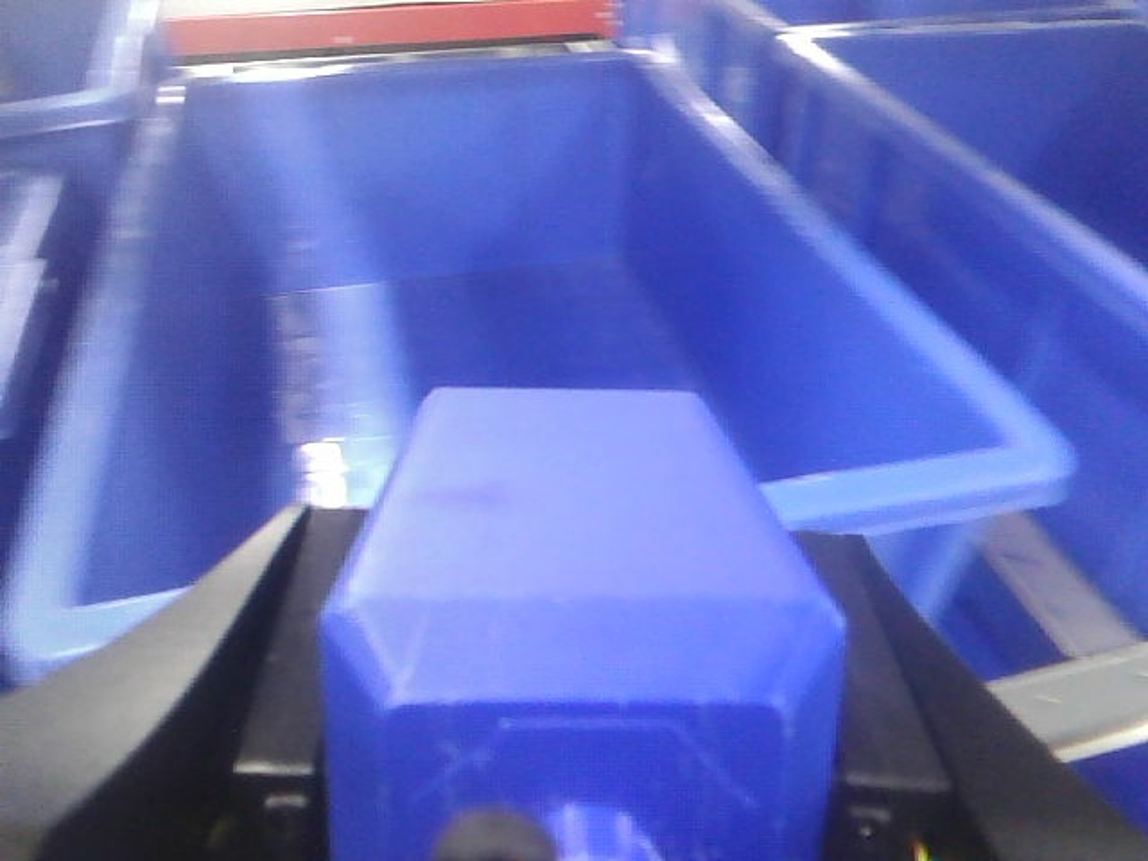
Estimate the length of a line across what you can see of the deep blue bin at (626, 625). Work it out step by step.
Actual size ≈ 4.2 cm
Edges: (321, 625), (842, 625)
Size in pixels = 842 - 321 = 521 px
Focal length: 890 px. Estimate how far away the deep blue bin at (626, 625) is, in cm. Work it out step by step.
Depth = focal length × actual size / size in pixels = 890 × 4.2 / 521 = 7.2 cm
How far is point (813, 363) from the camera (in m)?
0.452
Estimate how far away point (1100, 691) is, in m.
0.436
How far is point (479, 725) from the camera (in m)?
0.065
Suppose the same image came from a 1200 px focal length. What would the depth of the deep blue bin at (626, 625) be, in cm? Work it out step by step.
Depth = focal length × actual size / size in pixels = 1200 × 4.2 / 521 = 9.7 cm
